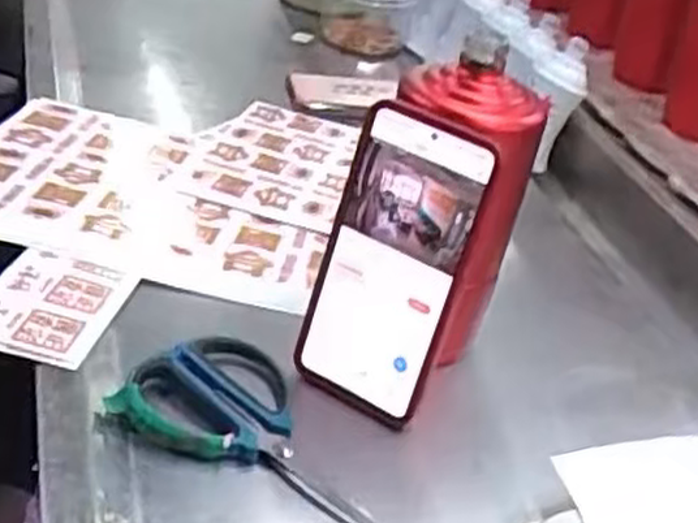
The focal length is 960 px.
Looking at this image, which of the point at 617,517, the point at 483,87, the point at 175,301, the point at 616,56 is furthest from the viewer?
the point at 616,56

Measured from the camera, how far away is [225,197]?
744 mm

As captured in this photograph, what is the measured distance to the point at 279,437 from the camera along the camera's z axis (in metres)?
0.512

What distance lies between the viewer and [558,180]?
90.2 cm

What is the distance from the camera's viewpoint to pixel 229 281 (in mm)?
647

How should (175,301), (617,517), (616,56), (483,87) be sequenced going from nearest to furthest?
(617,517) < (483,87) < (175,301) < (616,56)

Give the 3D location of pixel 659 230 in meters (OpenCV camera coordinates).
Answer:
(0.277, -0.027, 0.846)

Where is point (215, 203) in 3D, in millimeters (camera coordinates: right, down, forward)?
(-100, -44, 732)

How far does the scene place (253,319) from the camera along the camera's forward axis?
0.627m

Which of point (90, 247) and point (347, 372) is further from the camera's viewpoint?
point (90, 247)

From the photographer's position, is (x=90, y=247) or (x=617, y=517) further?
(x=90, y=247)

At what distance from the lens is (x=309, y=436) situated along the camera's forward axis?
55.0 cm

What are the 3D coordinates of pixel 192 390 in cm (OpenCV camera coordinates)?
(-8.7, 7.2, 53.7)

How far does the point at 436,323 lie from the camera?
529 millimetres

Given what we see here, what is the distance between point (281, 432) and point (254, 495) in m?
0.042

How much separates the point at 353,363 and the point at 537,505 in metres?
0.129

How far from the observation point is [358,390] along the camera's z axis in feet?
1.802

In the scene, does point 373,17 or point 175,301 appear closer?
point 175,301

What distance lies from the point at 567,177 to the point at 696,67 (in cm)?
20.7

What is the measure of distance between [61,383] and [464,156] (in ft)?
0.815

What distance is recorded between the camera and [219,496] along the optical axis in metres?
0.479

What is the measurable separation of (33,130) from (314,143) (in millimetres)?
238
